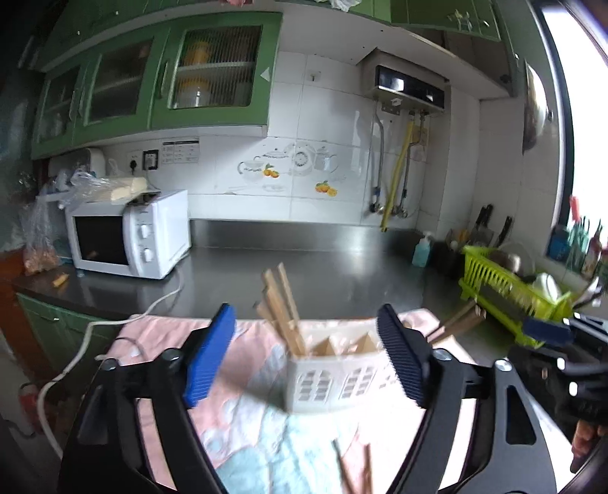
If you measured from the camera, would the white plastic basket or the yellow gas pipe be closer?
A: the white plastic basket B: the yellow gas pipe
A
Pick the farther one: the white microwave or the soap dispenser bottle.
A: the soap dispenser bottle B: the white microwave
A
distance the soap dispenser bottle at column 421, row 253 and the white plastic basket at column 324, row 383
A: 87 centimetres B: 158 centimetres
A
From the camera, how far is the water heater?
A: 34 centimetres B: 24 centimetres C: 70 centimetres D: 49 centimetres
C
